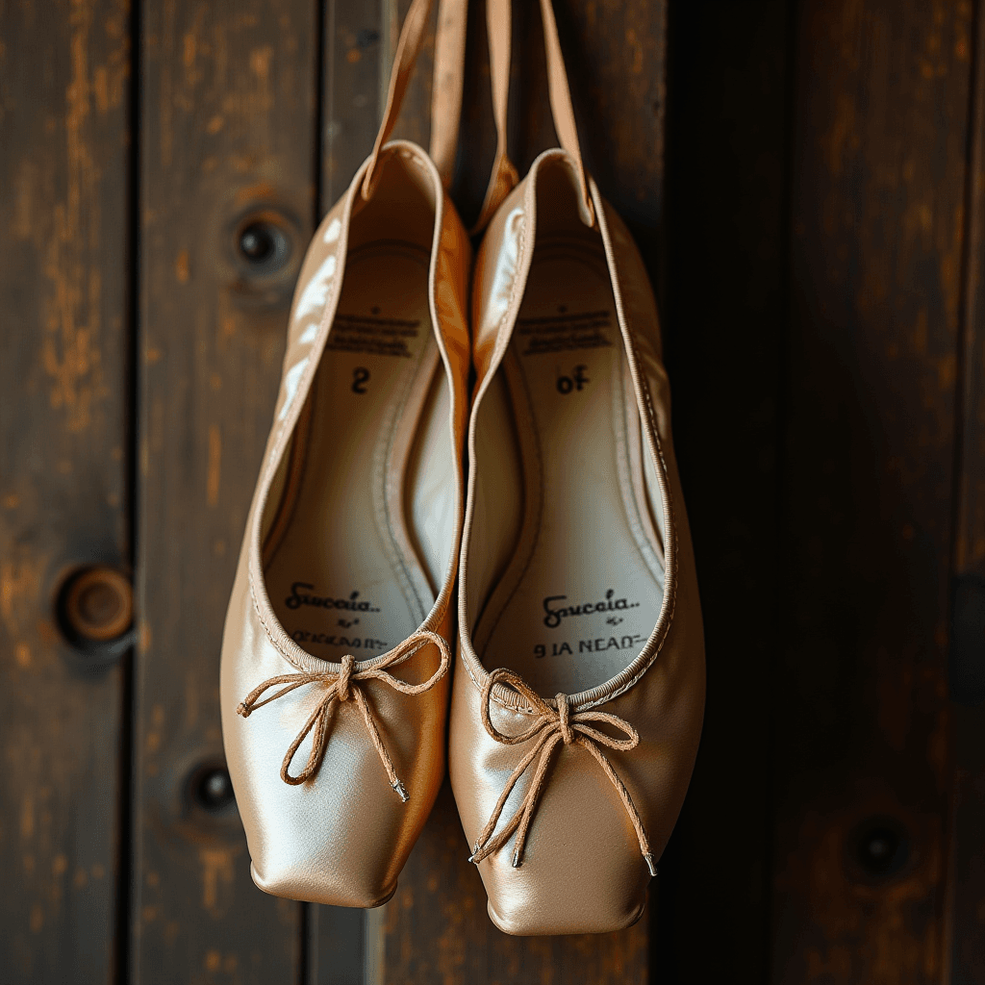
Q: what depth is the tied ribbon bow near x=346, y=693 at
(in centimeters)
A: 26.1
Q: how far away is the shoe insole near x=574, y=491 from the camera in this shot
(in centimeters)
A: 32.0
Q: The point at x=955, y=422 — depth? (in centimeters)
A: 34.8
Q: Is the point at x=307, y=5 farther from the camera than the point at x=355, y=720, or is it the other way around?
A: point at x=307, y=5
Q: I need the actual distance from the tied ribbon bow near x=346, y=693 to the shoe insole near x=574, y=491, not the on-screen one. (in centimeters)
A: 10.4
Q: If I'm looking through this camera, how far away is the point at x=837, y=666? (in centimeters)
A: 35.0
